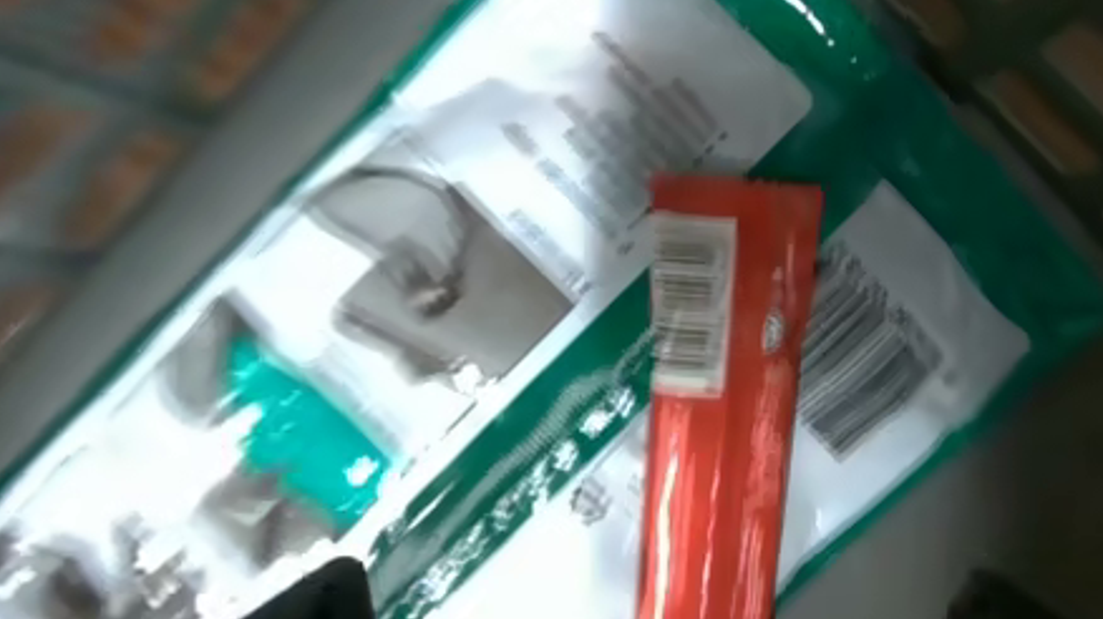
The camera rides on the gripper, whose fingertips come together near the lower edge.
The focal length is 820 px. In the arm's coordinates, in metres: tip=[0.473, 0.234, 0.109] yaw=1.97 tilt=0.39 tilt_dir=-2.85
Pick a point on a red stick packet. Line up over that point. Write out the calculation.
Red stick packet: pixel (716, 474)
Where the gripper would land: (651, 473)
Gap right in the picture ≈ 0.013 m
Gap up in the picture ≈ 0.000 m
Picture right, in the arm's axes = (cos(yaw), sin(yaw)) = (cos(1.97), sin(1.97)) = (-0.389, 0.921)
Picture up, in the arm's axes = (-sin(yaw), cos(yaw)) = (-0.921, -0.389)
Move = gap right * picture right + gap up * picture up = 0.013 * (-0.389, 0.921) + 0.000 * (-0.921, -0.389) = (-0.005, 0.012) m
Goal = tip + move = (0.473, 0.234) + (-0.005, 0.012) = (0.468, 0.246) m
Distance to move = sqrt((-0.005)^2 + 0.012^2) = 0.013 m
Lined up before the move (within 0.02 m)? 0.013 < 0.02, so yes
